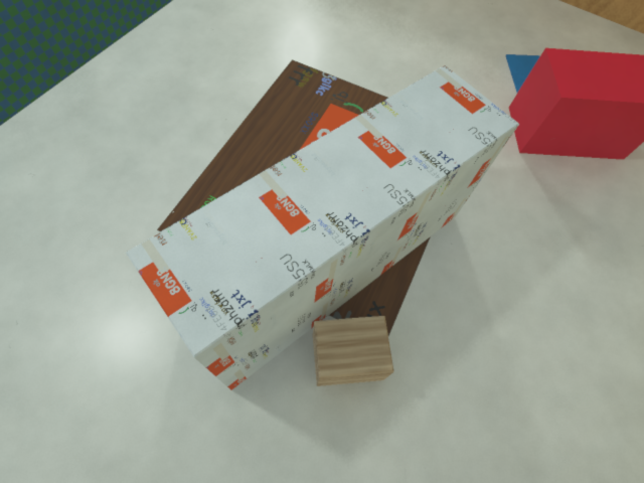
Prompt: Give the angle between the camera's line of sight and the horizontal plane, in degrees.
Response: 63 deg

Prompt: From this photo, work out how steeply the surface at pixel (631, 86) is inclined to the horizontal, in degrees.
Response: 0 deg

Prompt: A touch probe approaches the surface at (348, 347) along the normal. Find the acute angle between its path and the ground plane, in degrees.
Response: 90 deg

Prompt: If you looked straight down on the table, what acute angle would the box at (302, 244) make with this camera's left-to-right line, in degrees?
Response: 39 deg

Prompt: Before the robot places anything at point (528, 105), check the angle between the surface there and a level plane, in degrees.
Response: 90 deg

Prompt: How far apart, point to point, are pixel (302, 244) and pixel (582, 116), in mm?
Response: 322 mm

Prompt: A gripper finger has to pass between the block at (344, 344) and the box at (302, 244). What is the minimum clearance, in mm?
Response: 5 mm

